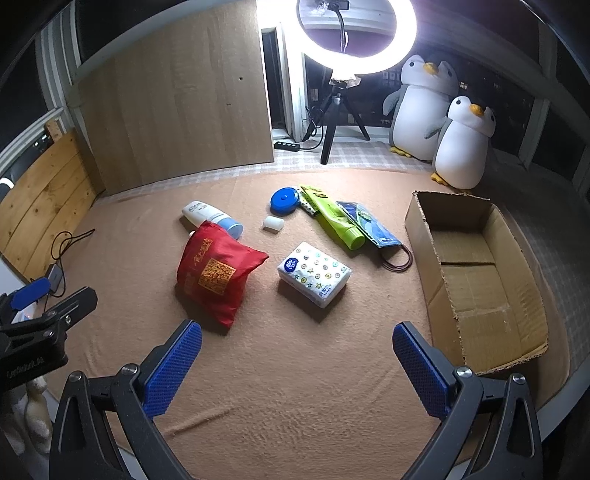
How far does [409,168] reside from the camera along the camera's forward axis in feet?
1.437

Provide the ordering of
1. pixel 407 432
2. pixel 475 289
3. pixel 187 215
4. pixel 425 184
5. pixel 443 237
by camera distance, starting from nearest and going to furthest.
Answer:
pixel 407 432, pixel 475 289, pixel 443 237, pixel 187 215, pixel 425 184

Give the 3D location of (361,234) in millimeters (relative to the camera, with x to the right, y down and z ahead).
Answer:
(87, -30, 297)

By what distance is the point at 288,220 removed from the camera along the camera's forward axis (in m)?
0.359

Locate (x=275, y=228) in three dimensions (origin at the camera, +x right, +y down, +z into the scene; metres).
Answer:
(-0.031, -0.043, 0.343)

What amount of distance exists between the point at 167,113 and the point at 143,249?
31.9 cm

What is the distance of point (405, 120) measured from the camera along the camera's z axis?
41.1 centimetres

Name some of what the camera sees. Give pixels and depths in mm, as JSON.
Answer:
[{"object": "box", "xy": [479, 281], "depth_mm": 252}, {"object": "red bag", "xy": [216, 271], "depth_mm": 249}]

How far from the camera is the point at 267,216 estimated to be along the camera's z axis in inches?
14.50

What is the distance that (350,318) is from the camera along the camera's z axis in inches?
9.92

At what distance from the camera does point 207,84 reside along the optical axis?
13.89 inches

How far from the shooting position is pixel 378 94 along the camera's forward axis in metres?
0.445

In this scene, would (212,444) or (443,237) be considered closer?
(212,444)

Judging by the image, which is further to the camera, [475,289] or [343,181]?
[343,181]

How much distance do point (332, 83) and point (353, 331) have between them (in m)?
0.477

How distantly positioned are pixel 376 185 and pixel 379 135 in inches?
9.71

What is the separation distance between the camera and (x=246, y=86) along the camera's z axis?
364mm

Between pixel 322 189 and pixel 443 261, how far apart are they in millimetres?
241
